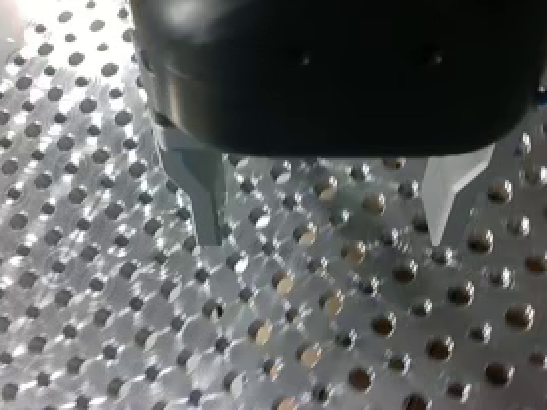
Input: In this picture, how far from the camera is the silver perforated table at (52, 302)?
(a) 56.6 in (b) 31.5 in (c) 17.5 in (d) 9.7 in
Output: d
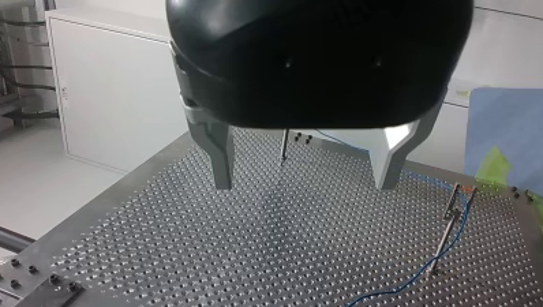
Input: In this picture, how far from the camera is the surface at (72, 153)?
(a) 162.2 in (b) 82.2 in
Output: b
